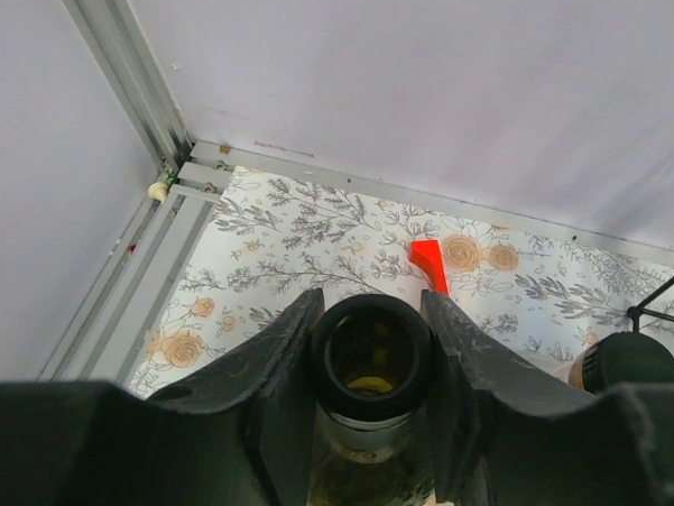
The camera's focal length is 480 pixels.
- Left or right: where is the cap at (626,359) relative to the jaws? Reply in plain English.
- With the gripper as reference, the cap at (626,359) sits to the right.
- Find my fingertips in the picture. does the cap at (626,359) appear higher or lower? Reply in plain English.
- In the picture, the cap at (626,359) appears lower than the fingertips.
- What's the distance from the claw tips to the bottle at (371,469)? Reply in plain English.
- The separation between the fingertips and the bottle at (371,469) measures 4.8 centimetres.
